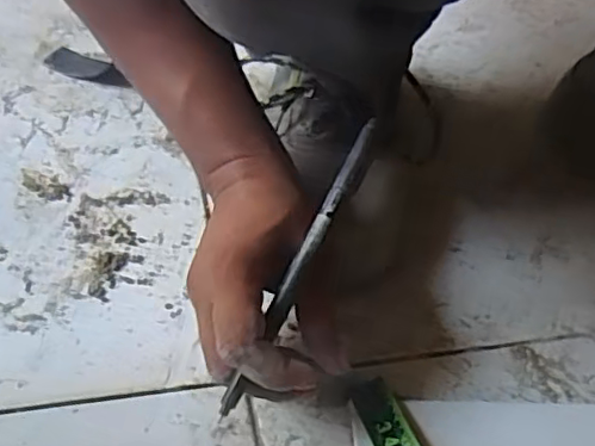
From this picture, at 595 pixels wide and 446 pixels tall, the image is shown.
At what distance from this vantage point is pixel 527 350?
435mm

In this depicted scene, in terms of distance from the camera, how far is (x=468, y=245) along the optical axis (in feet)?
1.613

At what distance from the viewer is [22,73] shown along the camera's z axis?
1.965 ft

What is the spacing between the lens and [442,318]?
44.5 cm

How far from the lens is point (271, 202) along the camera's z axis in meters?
0.355

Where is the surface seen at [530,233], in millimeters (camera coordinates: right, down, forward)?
(164, 9, 508)

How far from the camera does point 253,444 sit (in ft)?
1.205

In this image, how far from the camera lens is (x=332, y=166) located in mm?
450

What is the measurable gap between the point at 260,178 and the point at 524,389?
0.202 meters

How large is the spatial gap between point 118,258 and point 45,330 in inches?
2.83

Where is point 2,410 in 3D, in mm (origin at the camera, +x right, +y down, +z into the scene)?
(-164, 104, 365)

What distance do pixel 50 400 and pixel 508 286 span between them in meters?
0.302

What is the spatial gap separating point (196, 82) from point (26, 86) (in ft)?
0.913

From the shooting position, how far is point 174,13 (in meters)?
0.375

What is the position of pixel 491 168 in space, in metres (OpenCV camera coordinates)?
(0.148, -0.039, 0.555)

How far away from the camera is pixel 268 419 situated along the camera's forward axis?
0.378 meters

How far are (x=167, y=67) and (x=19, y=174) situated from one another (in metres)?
0.196
